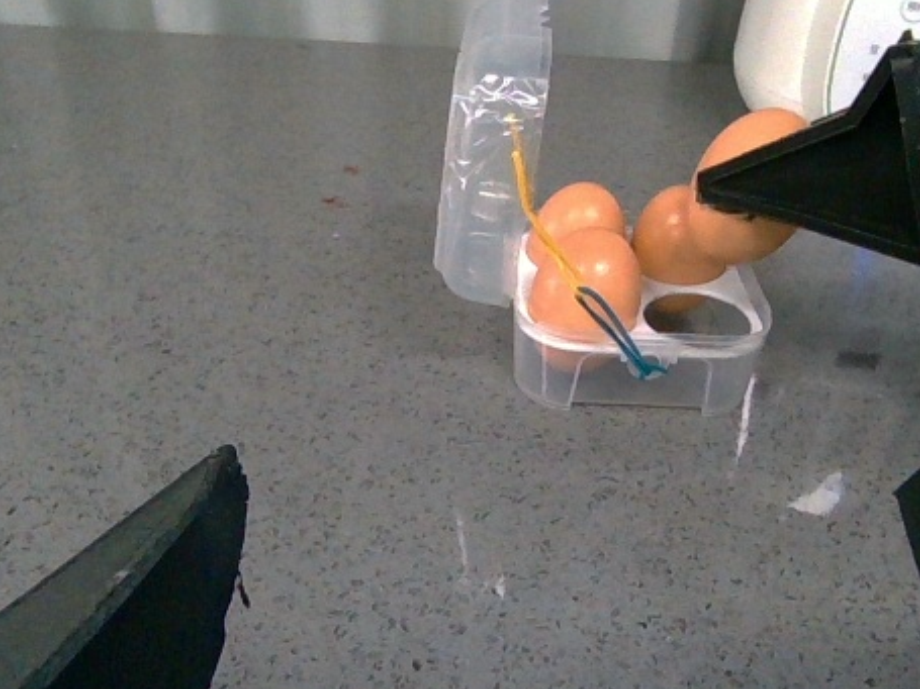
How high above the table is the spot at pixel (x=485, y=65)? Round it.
0.13 m

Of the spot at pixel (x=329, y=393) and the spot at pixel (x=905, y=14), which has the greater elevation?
The spot at pixel (x=905, y=14)

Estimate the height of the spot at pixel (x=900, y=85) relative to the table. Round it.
0.14 m

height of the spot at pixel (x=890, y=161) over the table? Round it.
0.12 m

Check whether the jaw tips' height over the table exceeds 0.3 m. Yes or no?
No

